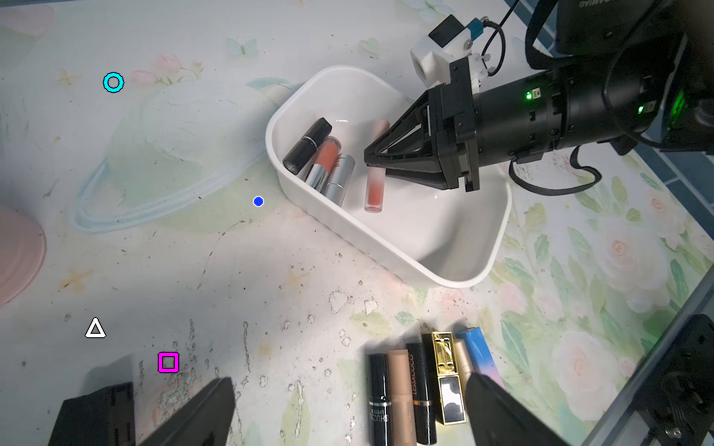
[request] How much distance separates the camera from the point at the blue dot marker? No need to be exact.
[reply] 11 in
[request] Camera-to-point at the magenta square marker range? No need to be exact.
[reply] 8 in
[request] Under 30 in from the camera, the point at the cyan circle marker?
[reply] yes
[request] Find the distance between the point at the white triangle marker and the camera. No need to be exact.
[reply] 8 in
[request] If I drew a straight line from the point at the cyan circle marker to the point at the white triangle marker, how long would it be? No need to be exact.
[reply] 10 in
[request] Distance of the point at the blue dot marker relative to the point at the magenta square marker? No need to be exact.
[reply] 6 in
